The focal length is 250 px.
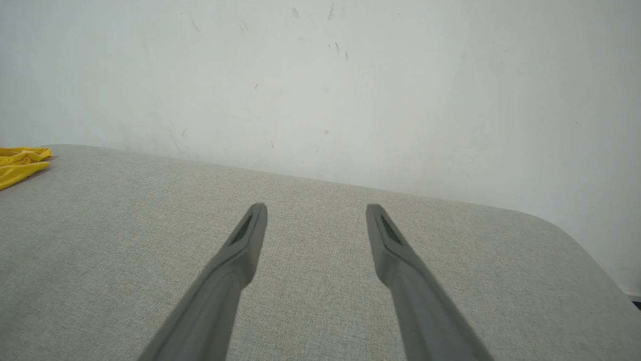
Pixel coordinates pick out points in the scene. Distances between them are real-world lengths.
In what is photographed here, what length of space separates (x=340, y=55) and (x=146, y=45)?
40.9 centimetres

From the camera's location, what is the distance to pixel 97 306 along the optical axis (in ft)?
0.680

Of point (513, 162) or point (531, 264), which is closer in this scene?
point (531, 264)

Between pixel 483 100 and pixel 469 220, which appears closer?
pixel 469 220

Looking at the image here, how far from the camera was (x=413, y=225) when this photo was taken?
0.345 meters

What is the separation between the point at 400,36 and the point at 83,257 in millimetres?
538

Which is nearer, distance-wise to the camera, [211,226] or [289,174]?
[211,226]

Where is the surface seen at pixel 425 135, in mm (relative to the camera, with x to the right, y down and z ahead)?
(209, -89, 504)

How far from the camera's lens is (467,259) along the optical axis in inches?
11.53

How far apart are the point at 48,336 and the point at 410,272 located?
0.293 meters

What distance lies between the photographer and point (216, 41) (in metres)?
0.499

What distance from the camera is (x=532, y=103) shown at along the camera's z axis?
0.438 metres

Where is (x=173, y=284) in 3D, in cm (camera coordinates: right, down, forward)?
(-14.2, 10.0, 23.2)

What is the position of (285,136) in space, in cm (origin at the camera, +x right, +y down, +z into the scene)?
(-7.6, -9.8, 56.7)

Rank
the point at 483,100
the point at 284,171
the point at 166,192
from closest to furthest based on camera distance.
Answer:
the point at 166,192 < the point at 483,100 < the point at 284,171

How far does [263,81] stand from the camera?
519mm

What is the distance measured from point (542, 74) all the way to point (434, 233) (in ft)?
1.118

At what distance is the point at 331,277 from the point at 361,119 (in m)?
0.352

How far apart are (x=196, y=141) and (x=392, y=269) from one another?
2.118ft

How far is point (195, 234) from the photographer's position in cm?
29.4

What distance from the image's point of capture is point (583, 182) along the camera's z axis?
47.8 cm

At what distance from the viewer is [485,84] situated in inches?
17.37

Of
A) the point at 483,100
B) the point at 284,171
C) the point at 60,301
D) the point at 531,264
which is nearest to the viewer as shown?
the point at 60,301
